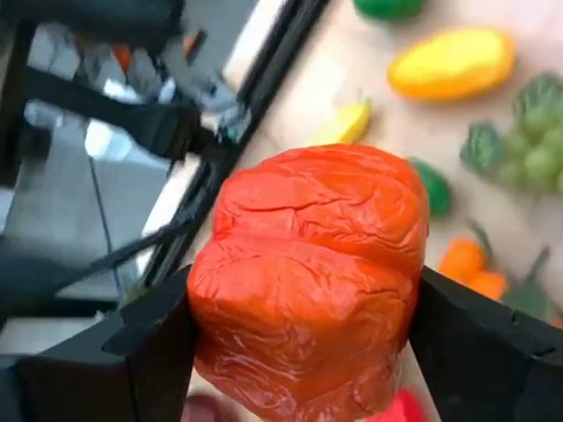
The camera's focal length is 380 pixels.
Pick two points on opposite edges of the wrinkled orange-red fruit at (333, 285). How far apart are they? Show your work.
True size ≈ 5.1 cm
Edges: (194, 264), (416, 298)
Size in pixels = √((416 - 194)² + (298 - 264)²) = 225 px
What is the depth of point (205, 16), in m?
2.70
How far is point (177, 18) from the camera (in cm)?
12.0
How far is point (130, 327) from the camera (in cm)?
6.7
